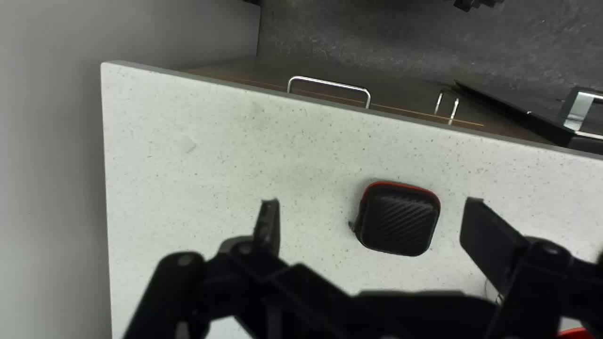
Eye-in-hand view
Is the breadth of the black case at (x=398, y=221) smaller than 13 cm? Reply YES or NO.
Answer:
YES
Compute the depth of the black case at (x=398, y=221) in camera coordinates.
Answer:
336 mm from the camera.
